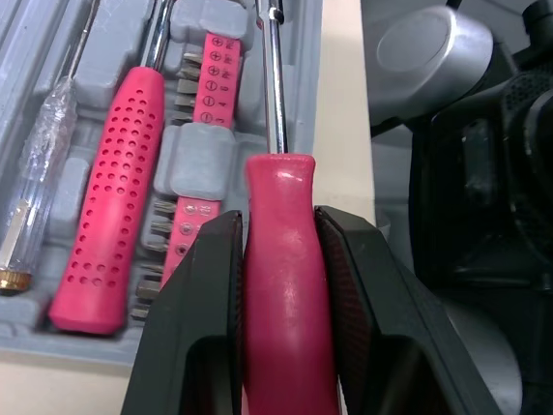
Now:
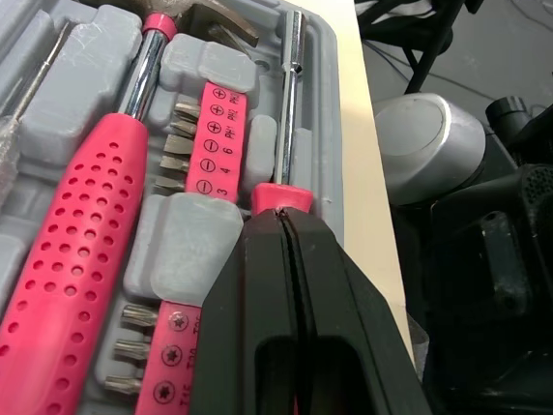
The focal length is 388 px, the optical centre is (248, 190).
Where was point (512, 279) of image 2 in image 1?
[482, 177]
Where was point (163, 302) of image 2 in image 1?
[180, 197]
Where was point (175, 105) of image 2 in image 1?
[183, 55]
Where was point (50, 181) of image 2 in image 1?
[99, 120]
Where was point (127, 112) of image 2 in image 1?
[147, 65]
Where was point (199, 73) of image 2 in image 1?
[200, 25]
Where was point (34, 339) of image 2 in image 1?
[102, 218]
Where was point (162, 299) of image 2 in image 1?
[179, 195]
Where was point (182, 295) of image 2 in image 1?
[191, 192]
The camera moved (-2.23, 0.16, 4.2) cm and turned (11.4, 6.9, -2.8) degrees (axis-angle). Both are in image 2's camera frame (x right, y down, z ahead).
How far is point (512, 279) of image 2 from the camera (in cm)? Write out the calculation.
In image 1: (482, 177)
Lens distortion: small
Without the rotation = (482, 177) rotated by (-11.4, -6.9, 2.8) degrees = (424, 263)
Disparity in x = 424 - 512 = -88 px
Pixels from centre = 424 - 248 = 176 px
Depth = (focal length * move right - pixels from centre * move ahead) / disparity = (388 * (-2.23) - 176 * 4.2) / (-88) = (-865.24 - 739.2) / (-88) = -1604.44 / (-88) = 18.2 cm
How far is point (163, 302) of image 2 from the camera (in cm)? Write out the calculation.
In image 1: (180, 197)
Lens distortion: small
Without the rotation = (180, 197) rotated by (-11.4, -6.9, 2.8) degrees = (126, 272)
Disparity in x = 126 - 163 = -37 px
Pixels from centre = 126 - 248 = -122 px
Depth = (focal length * move right - pixels from centre * move ahead) / disparity = (388 * (-2.23) - (-122) * 4.2) / (-37) = (-865.24 - (-512.4)) / (-37) = -352.84 / (-37) = 9.5 cm
